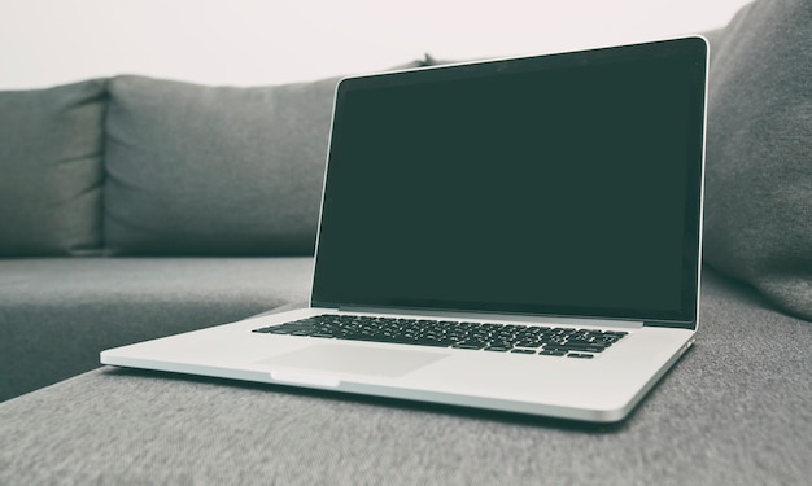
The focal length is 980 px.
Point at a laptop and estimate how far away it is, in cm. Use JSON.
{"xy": [496, 239], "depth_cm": 72.6}
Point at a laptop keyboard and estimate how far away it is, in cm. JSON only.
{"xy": [454, 335], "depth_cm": 62.9}
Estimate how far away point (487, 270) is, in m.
0.720
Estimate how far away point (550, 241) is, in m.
0.702
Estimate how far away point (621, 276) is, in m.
0.670
